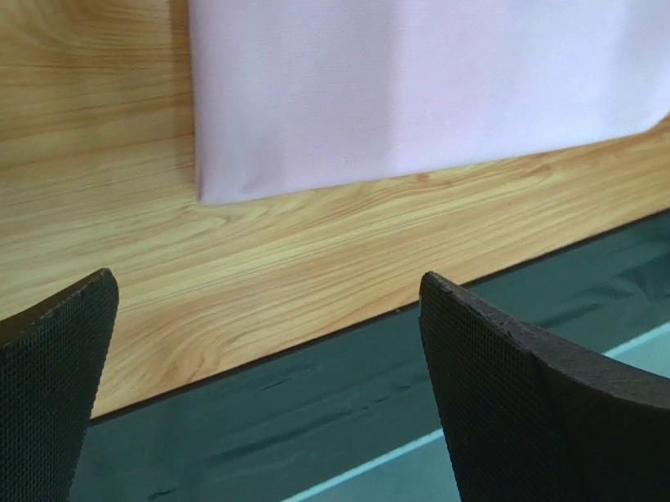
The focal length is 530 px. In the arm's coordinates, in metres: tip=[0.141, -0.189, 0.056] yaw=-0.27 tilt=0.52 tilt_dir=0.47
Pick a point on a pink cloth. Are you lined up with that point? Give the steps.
Pink cloth: at (423, 42)
Going straight down, the gripper lands at: (216, 204)
Gap right in the image ≈ 0.076 m
Gap up in the image ≈ 0.051 m
Image right, in the arm's axes = (cos(yaw), sin(yaw)) = (cos(-0.27), sin(-0.27)) = (0.964, -0.267)
Image up, in the arm's axes = (-sin(yaw), cos(yaw)) = (0.267, 0.964)
Move = gap right * image right + gap up * image up = 0.076 * (0.964, -0.267) + 0.051 * (0.267, 0.964) = (0.087, 0.029) m
New position = tip + move = (0.141, -0.189) + (0.087, 0.029) = (0.228, -0.160) m
Distance to move = sqrt(0.087^2 + 0.029^2) = 0.092 m
Lined up (within 0.02 m)? 0.092 >= 0.02, so no
